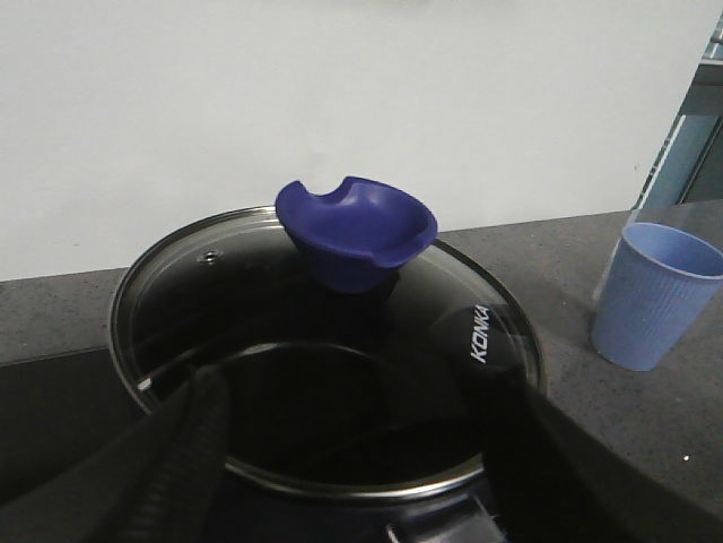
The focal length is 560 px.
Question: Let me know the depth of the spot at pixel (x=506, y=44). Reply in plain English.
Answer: Roughly 20.6 inches.

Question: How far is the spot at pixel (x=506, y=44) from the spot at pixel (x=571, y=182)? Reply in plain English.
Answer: Close to 8.2 inches.

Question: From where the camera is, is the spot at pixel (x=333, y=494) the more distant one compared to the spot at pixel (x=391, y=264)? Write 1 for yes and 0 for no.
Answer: 0

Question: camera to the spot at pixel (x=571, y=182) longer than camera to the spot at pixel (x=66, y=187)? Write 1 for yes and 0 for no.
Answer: 1

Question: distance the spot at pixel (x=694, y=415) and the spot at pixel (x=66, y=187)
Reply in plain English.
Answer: Looks like 19.7 inches.

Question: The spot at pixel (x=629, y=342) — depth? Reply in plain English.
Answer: The camera is 17.8 inches from the spot at pixel (x=629, y=342).

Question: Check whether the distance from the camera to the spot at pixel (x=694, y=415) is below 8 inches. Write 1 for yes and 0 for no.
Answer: 0

